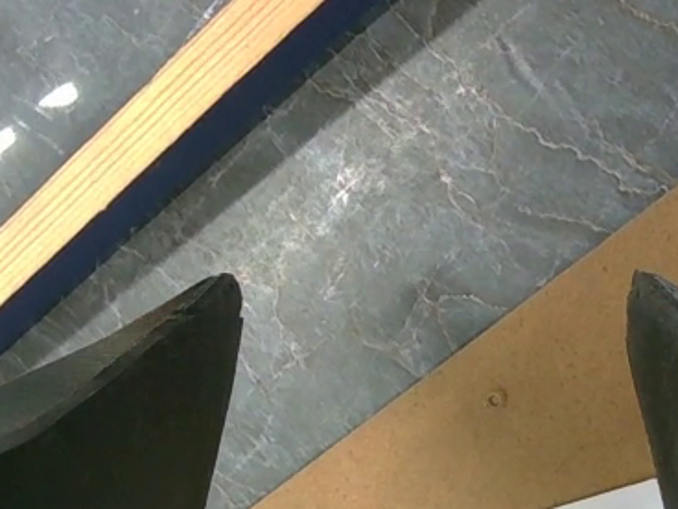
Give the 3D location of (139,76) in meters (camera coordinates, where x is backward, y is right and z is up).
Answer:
(-0.220, -0.053, 0.048)

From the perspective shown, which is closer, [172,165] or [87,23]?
[172,165]

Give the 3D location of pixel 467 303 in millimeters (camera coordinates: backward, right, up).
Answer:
(-186, 31, -11)

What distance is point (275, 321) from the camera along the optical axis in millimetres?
206

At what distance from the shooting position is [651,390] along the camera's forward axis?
12.8 centimetres

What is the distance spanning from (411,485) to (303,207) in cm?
7.2

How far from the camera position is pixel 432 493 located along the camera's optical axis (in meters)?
0.187

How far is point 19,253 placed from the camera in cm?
20.1

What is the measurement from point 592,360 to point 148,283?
0.117 m

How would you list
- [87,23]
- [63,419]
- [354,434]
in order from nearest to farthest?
1. [63,419]
2. [354,434]
3. [87,23]

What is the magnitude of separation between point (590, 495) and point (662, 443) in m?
0.056

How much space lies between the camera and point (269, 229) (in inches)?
8.10

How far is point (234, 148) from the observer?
209mm

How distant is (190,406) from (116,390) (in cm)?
2.8

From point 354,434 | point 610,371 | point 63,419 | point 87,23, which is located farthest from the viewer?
point 87,23

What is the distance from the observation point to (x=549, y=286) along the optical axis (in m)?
0.175

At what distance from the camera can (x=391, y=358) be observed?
0.194 meters

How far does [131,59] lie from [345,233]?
0.257 ft

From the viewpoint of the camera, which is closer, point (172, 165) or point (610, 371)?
point (610, 371)

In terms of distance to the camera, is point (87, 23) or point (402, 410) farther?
point (87, 23)

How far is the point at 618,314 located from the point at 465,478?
5.1cm

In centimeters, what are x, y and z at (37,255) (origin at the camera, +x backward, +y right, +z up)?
(-19.9, -7.1, 0.0)

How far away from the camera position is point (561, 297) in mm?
174
